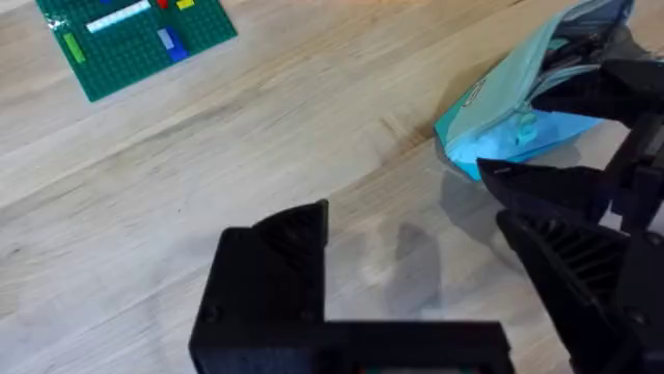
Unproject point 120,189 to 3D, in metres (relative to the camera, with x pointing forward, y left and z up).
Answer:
(0.359, 0.198, 0.001)

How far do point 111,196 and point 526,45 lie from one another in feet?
1.348

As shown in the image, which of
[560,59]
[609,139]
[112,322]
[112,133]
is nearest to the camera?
[112,322]

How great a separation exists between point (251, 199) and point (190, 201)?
58 millimetres

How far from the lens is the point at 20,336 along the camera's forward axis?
327 millimetres

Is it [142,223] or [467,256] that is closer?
[142,223]

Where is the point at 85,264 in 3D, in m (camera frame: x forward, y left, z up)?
(0.344, 0.221, -0.066)

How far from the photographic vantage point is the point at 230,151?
14.86 inches

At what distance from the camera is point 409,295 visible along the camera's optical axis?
369 mm

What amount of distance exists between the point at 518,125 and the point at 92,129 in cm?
39.7

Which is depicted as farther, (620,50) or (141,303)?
(620,50)

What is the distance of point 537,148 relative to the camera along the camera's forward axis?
0.391 m

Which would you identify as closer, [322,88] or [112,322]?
[112,322]

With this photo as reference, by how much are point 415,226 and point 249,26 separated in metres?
0.275

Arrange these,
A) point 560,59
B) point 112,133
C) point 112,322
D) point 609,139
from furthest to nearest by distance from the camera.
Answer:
1. point 609,139
2. point 560,59
3. point 112,133
4. point 112,322

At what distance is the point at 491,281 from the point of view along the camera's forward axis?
14.99 inches

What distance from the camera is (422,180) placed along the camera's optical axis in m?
0.393

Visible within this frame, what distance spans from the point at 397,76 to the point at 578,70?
0.545 ft

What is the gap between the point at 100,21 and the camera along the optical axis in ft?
1.258

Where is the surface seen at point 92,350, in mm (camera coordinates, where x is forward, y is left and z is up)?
(331, 207, -139)

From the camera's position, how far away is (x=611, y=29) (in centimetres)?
39.7

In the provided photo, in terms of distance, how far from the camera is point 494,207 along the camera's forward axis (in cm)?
39.6

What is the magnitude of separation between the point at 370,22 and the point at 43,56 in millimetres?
339
